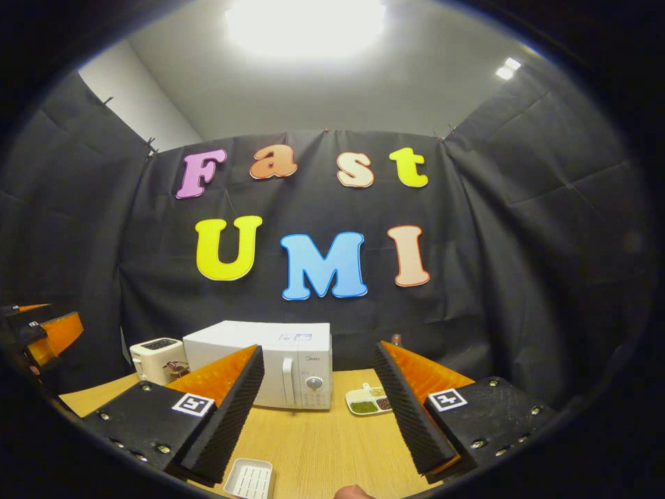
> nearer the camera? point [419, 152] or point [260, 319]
point [260, 319]
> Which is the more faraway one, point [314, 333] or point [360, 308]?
point [360, 308]
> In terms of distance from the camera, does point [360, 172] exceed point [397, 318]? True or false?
True
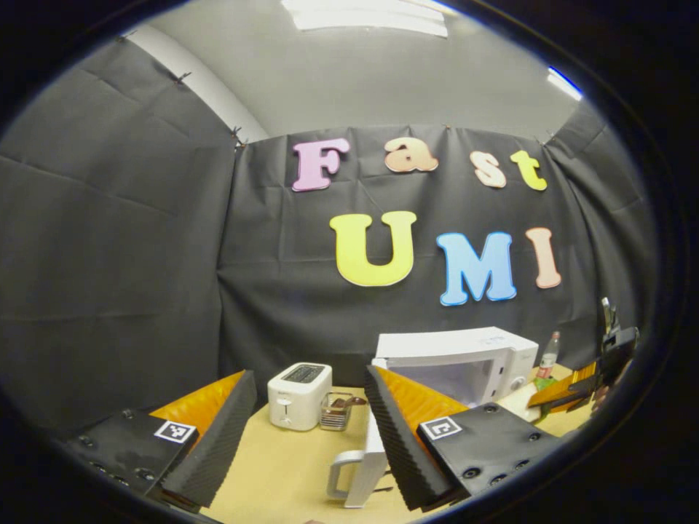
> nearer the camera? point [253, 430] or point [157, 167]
point [253, 430]
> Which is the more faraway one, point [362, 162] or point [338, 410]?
point [362, 162]
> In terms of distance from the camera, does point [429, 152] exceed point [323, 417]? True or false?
True
